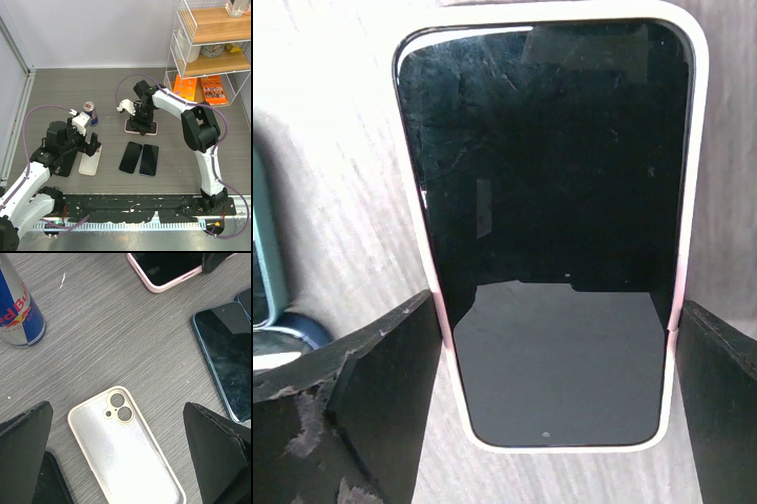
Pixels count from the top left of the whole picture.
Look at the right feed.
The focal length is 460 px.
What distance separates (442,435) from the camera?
201 mm

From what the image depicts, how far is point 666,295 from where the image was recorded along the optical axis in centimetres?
12.7

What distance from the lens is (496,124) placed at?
111 millimetres

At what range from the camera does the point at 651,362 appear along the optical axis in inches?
5.50

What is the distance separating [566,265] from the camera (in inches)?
5.01

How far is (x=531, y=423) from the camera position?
0.533 feet

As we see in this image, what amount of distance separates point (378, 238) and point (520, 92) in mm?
71

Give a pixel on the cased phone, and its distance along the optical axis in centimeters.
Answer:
[551, 158], 11.3 centimeters

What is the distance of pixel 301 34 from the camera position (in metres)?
0.123

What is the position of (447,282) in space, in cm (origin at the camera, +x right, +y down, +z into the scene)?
(-1.6, 0.9, 13.7)

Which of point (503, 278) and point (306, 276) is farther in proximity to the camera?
point (306, 276)

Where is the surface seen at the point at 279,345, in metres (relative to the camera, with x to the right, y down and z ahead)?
(-0.081, 0.034, 0.176)

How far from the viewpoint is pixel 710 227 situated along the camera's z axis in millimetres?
128

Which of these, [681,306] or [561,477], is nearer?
[681,306]

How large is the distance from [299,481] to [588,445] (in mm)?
117

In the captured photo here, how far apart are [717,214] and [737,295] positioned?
0.031 meters

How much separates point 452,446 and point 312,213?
117 mm

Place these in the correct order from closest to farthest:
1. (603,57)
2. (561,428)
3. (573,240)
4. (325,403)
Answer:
(325,403) → (603,57) → (573,240) → (561,428)

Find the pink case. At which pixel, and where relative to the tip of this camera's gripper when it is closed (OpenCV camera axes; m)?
[692,155], offset (0.028, -0.041, -0.041)
